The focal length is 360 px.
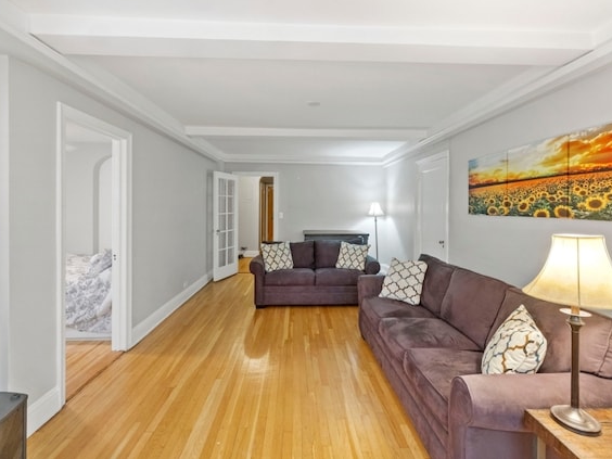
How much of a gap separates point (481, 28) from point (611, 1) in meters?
0.61

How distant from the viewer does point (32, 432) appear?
7.24 ft

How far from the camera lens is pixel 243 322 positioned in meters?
4.29

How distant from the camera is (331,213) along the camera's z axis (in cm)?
755

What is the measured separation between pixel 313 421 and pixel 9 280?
2.00 metres

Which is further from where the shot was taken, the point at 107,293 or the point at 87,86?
the point at 107,293

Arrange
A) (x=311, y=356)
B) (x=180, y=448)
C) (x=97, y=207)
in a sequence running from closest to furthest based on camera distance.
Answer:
(x=180, y=448) < (x=311, y=356) < (x=97, y=207)

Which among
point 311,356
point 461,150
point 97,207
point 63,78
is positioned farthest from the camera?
point 97,207

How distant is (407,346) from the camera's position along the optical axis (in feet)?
7.87

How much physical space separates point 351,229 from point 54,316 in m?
5.84

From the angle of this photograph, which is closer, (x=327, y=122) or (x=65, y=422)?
(x=65, y=422)

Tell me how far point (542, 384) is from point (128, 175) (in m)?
3.52

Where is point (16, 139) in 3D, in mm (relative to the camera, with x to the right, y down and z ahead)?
(-1676, -523, 2088)

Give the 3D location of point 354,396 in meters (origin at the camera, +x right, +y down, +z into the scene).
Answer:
(0.36, 1.22, 2.60)

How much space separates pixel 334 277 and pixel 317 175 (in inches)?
122

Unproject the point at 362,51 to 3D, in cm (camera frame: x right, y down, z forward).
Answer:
(35, -108, 216)

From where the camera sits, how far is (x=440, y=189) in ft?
15.4

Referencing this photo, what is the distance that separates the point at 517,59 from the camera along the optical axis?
7.31 feet

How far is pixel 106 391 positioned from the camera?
2.72 m

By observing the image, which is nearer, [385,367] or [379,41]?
[379,41]

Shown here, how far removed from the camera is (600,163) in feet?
7.48

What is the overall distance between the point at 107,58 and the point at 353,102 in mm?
2130

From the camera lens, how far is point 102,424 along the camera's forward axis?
2304 millimetres
